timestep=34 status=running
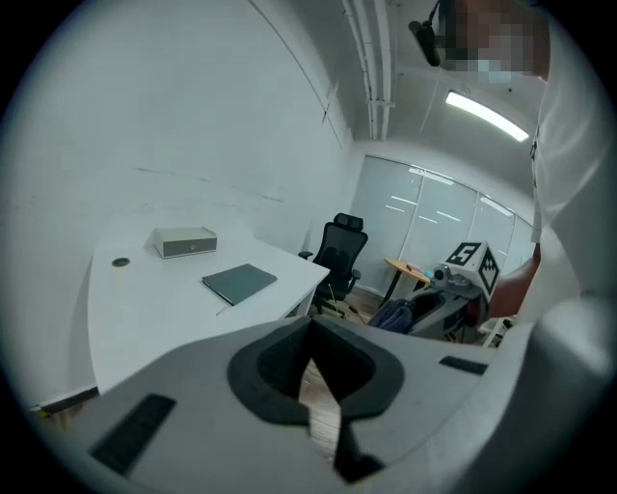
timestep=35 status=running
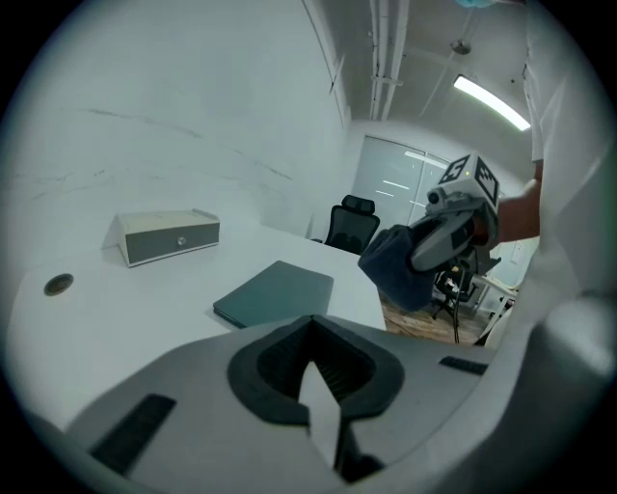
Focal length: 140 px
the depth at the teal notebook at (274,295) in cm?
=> Approx. 22.5 centimeters
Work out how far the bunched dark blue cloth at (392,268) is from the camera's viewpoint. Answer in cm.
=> Approx. 12.5 centimeters
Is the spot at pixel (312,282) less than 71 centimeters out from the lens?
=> Yes
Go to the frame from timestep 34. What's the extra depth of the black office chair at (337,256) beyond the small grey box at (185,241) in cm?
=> Approx. 113.0 centimeters
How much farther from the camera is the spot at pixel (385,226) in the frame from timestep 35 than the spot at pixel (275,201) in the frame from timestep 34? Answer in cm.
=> 120.9 centimeters
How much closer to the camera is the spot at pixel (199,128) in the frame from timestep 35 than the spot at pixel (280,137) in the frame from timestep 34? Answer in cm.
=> 53.2 centimeters
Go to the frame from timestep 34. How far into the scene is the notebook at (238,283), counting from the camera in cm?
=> Approx. 41.0 centimeters
